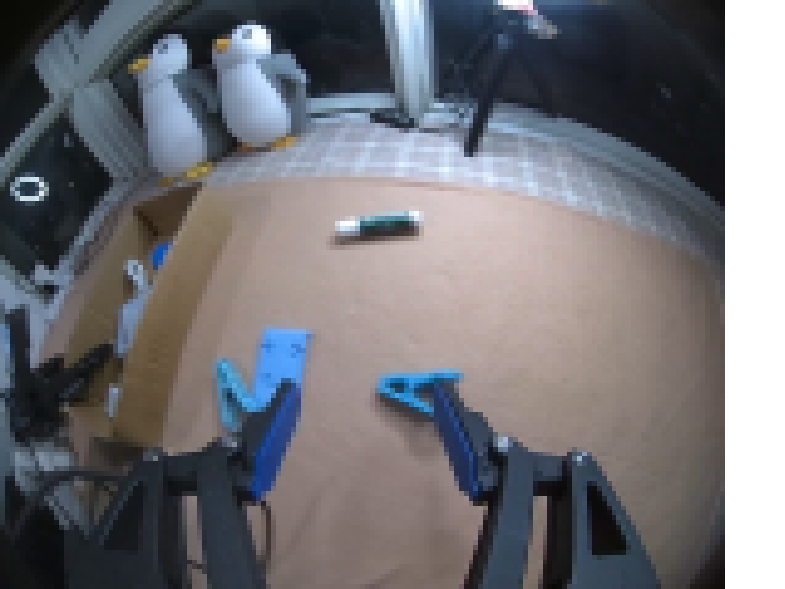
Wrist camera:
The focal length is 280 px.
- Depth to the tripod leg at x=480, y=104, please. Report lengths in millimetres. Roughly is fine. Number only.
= 219
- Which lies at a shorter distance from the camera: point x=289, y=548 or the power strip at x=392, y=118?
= point x=289, y=548
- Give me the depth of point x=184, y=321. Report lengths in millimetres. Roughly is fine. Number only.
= 224
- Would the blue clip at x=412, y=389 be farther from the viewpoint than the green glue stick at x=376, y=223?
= nope
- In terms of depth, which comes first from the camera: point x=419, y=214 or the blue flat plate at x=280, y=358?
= blue flat plate at x=280, y=358
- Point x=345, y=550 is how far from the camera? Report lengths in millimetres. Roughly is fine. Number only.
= 139
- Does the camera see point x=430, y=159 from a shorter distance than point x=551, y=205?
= nope
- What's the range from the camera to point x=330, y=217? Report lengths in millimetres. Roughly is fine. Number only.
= 257
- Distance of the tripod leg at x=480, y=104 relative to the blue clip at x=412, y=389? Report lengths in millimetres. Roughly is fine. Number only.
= 294
